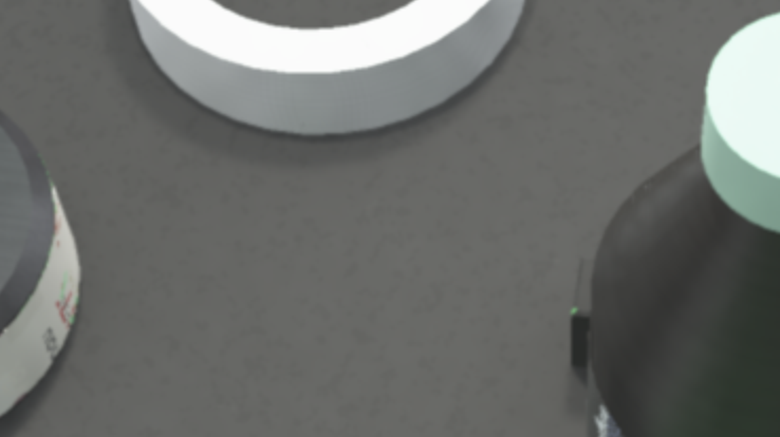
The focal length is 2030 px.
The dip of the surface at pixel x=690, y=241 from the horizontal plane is 63 degrees.
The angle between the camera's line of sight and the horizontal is 56 degrees.
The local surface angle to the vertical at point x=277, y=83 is 0 degrees.
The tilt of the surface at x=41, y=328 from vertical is 0 degrees.
